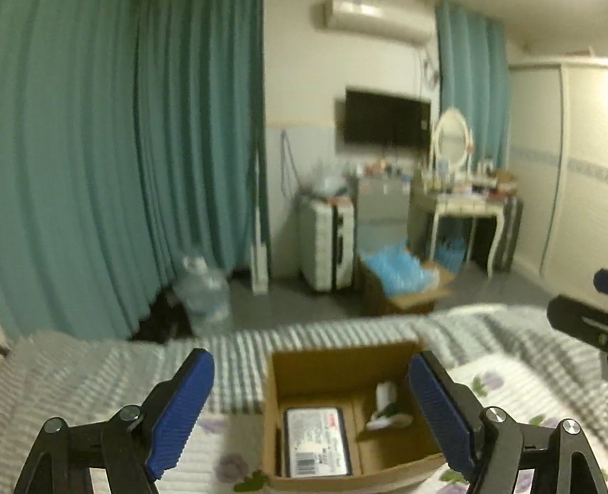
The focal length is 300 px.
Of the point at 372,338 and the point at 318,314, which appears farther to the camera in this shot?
the point at 318,314

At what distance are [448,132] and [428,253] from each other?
3.391 feet

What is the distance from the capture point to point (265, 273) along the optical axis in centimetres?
211.9

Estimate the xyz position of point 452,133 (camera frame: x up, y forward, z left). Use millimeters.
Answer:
(962, 2090, -1209)

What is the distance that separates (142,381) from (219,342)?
17.7 cm

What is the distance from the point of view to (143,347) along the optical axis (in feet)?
1.704

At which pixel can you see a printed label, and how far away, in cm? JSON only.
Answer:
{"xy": [318, 442], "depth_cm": 29.8}

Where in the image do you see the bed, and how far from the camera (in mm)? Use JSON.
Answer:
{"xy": [86, 365], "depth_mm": 433}

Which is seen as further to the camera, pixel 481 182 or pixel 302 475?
pixel 481 182

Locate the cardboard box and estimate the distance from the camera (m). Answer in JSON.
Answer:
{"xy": [312, 365], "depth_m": 0.390}

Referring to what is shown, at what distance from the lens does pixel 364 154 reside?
209.0 centimetres

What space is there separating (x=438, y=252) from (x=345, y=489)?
81.82 inches

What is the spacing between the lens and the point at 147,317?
65.71 inches

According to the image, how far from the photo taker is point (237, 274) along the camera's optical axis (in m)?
2.309

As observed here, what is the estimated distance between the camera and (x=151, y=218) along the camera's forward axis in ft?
6.244

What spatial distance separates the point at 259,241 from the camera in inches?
82.53

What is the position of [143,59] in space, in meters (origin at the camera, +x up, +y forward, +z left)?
(1.348, 1.530, 1.117)

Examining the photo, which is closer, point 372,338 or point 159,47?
point 372,338

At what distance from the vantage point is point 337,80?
188.5cm

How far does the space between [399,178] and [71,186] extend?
1884 millimetres
